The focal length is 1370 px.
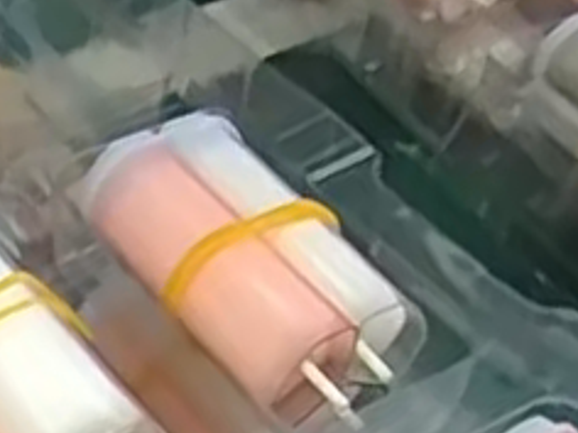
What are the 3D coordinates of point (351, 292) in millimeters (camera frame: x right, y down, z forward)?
(11, 13, 246)

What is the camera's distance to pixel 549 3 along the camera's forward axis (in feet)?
1.50

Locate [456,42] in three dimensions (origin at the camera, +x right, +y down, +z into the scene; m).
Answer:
(0.053, -0.056, 0.462)

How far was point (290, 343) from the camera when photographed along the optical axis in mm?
240

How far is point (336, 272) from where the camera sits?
0.816 ft

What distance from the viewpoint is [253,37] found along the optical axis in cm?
50.7

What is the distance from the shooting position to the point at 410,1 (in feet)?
1.46

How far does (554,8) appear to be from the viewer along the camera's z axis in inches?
17.96

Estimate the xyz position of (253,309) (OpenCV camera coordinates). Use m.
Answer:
(-0.006, 0.017, 0.245)

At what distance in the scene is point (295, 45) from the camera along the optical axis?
493 millimetres

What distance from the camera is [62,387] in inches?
8.73

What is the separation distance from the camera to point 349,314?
9.57 inches
